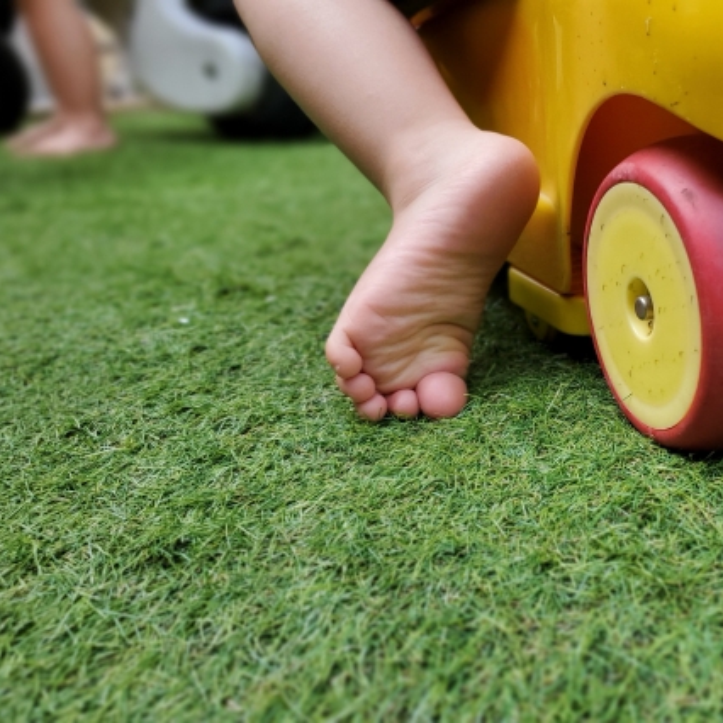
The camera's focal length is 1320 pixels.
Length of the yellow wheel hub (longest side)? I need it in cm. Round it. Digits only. 11
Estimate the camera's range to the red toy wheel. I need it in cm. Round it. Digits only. 56
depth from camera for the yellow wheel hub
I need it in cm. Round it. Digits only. 62
